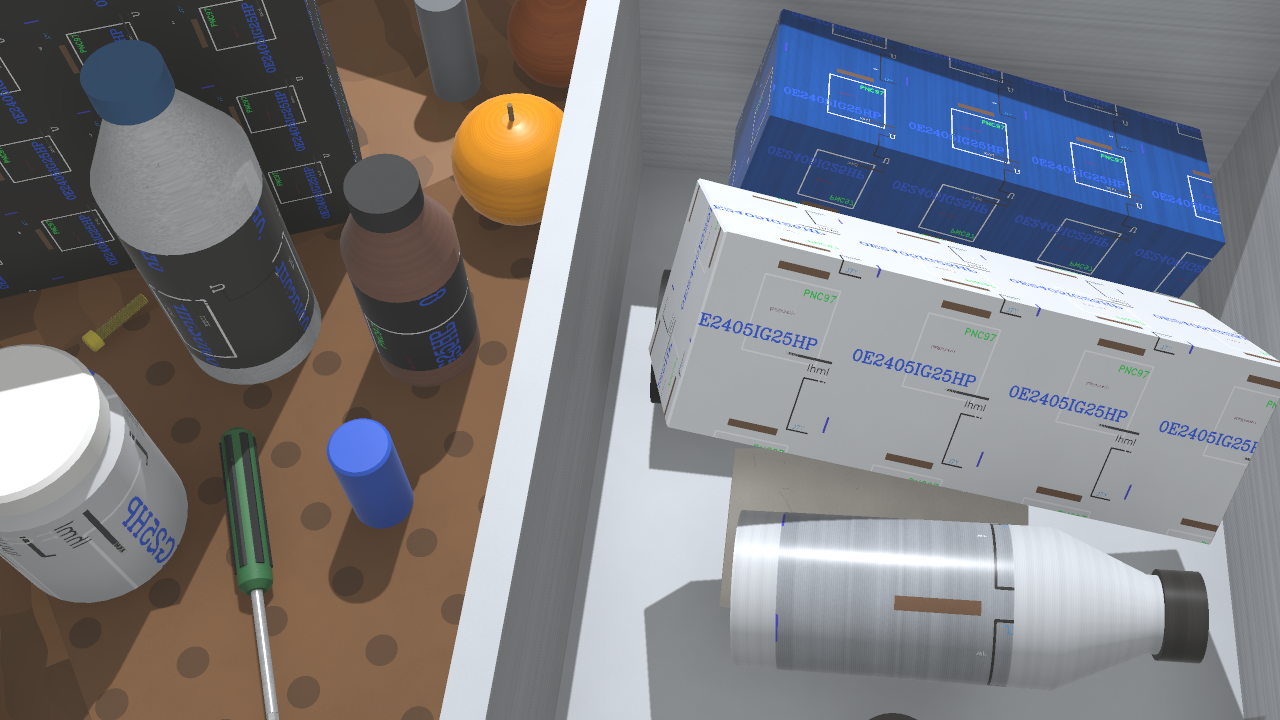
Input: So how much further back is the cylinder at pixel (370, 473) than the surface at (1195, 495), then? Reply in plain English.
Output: Estimated 7.4 centimetres.
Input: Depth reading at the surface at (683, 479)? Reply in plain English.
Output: Depth: 57.4 centimetres.
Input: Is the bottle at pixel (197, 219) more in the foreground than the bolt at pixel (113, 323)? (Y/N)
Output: Y
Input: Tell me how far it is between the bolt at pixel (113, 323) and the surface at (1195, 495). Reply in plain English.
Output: Around 48.0 centimetres, point to point.
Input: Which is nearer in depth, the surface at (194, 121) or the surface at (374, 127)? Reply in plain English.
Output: The surface at (194, 121) is nearer the lens.
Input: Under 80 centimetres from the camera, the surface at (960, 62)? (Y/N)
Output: Y
